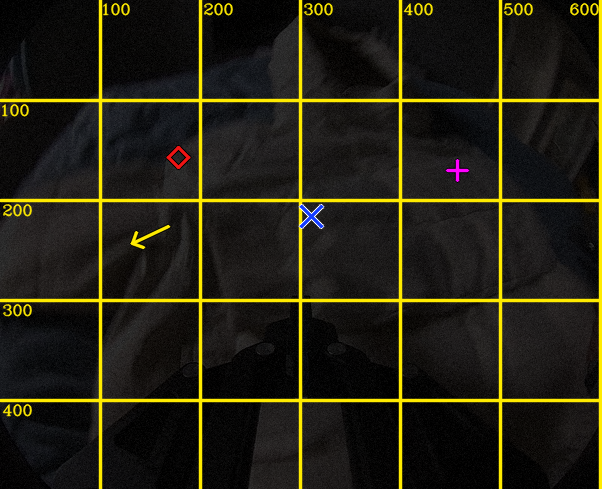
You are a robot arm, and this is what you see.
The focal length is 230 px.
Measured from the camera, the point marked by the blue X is 0.205 m away.
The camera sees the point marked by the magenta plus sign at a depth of 0.264 m.
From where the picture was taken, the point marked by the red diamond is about 0.234 m away.
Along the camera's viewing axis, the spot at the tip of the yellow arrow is 0.146 m out.
